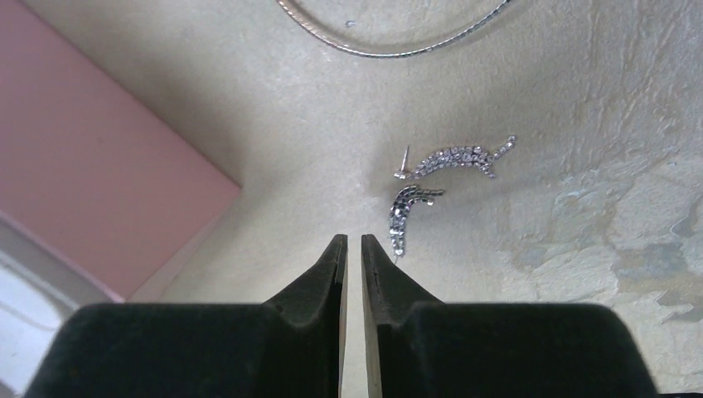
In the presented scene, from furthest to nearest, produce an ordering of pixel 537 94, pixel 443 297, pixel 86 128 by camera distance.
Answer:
pixel 443 297 > pixel 86 128 > pixel 537 94

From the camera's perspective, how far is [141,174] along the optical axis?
0.495 feet

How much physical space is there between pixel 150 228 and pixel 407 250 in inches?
4.44

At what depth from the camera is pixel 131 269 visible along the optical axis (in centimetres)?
12.7

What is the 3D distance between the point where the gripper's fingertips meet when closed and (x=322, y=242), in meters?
0.043

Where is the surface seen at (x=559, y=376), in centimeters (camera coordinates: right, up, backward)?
(1.7, -1.4, -3.0)

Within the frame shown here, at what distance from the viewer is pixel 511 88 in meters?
0.126

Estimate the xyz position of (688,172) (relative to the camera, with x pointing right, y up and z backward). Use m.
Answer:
(0.115, 0.011, -0.124)

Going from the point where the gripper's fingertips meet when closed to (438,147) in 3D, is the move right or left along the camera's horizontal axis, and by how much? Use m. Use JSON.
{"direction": "right", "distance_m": 0.034}

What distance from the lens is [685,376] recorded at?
0.562 feet

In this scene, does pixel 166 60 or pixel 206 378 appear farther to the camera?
pixel 166 60

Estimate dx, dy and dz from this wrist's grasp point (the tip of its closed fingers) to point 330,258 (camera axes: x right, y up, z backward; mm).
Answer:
(-7, -1, 37)

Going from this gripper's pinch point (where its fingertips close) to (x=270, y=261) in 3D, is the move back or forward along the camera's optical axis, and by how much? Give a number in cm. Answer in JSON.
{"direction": "forward", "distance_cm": 5.9}

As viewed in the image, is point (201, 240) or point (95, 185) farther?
point (201, 240)

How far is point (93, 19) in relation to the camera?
15.6 centimetres

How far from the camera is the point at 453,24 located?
0.120 m

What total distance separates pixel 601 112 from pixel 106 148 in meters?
0.189

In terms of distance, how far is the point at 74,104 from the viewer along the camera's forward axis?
0.491ft

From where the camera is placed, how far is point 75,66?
0.526ft

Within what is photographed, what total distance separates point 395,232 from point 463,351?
142 mm

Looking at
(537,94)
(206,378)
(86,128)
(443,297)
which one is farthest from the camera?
(443,297)

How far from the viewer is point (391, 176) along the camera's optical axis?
0.157 metres

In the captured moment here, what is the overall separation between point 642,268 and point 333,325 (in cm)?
13.8

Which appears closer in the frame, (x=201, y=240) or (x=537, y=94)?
(x=537, y=94)

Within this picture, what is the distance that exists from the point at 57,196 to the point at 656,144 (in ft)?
0.685

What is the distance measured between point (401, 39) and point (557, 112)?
0.199 ft

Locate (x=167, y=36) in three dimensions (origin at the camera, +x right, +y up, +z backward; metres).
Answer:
(-0.081, 0.071, -0.151)
